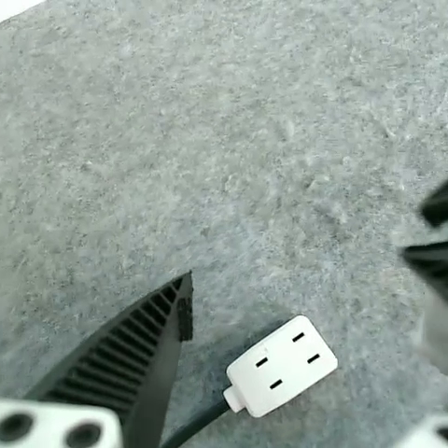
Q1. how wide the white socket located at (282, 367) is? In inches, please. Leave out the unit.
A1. 1.1

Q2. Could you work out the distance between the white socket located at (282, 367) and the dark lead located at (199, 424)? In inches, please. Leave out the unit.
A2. 2.1

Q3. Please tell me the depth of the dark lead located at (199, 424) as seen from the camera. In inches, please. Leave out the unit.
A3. 8.4

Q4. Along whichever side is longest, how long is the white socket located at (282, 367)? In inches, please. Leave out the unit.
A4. 2.2

